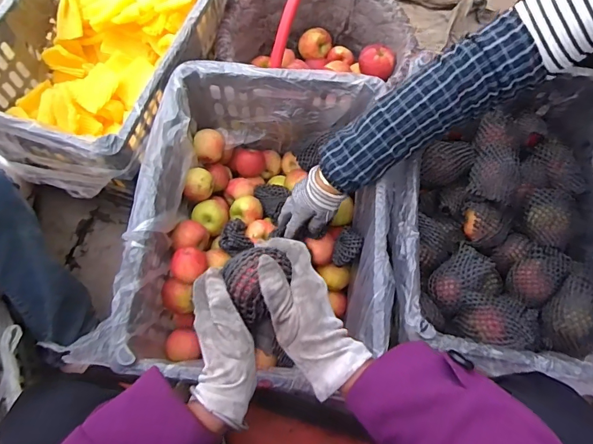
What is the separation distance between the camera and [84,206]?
944mm

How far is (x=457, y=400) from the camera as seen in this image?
13.69 inches

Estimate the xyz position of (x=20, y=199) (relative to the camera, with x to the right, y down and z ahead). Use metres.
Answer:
(-0.405, -0.032, 0.607)

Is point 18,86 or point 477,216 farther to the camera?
point 18,86

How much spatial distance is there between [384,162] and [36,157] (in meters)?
0.618

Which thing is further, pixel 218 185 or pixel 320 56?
pixel 320 56

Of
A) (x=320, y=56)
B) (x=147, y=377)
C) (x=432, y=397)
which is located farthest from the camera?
(x=320, y=56)

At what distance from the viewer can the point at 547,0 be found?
51.9 cm

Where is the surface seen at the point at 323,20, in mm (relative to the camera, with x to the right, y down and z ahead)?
(64, -488, 1018)

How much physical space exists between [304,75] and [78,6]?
508mm

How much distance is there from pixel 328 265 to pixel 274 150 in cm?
28.9

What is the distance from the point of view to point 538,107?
0.786m

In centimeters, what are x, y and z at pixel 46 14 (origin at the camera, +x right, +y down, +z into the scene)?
(-50.2, -41.6, 83.2)

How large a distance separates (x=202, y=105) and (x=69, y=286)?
0.385 metres

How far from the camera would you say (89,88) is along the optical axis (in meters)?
0.838

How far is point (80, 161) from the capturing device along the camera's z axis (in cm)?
73.4

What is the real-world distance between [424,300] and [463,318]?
6.3 cm

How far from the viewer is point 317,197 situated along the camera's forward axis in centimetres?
64.0

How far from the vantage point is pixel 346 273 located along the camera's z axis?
0.757 m

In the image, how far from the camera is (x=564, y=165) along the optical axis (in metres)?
0.745

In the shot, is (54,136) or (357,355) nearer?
(357,355)

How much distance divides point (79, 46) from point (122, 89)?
0.139 meters

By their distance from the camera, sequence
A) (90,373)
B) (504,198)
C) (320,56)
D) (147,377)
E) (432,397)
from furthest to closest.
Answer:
1. (320,56)
2. (90,373)
3. (504,198)
4. (147,377)
5. (432,397)
